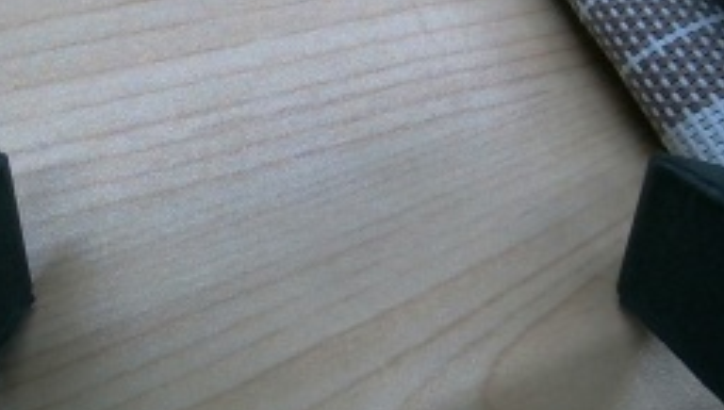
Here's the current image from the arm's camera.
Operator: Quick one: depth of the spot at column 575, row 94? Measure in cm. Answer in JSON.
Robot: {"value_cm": 11.8}
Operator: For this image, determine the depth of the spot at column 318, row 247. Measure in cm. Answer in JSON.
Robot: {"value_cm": 10.0}
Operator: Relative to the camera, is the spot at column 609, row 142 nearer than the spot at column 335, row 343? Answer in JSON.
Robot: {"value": false}
